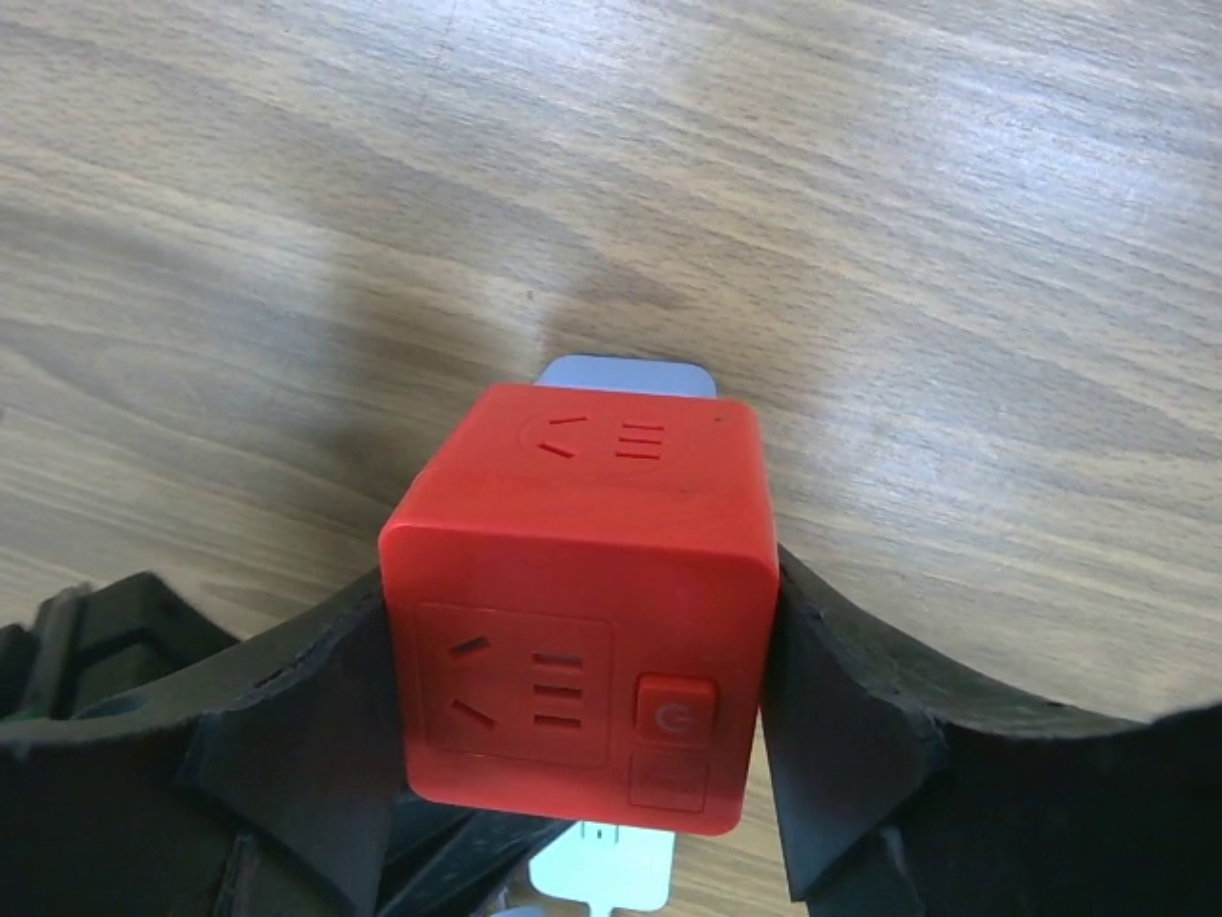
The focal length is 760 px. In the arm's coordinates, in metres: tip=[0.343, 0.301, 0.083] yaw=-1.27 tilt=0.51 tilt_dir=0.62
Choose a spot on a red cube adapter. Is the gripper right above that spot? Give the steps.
Red cube adapter: pixel (579, 554)
Spot straight below the gripper: (588, 561)
Gap right in the image ~ 0.008 m
Gap up in the image ~ 0.023 m
Image right, in the arm's axes = (cos(yaw), sin(yaw)) = (cos(-1.27), sin(-1.27)) = (0.296, -0.955)
Image up, in the arm's axes = (-sin(yaw), cos(yaw)) = (0.955, 0.296)
Move = gap right * image right + gap up * image up = 0.008 * (0.296, -0.955) + 0.023 * (0.955, 0.296) = (0.024, -0.001) m
Goal = tip + move = (0.343, 0.301) + (0.024, -0.001) = (0.367, 0.300) m
Length of the move = sqrt(0.024**2 + (-0.001)**2) = 0.024 m
Lined up (within 0.02 m)? 0.024 >= 0.02, so no
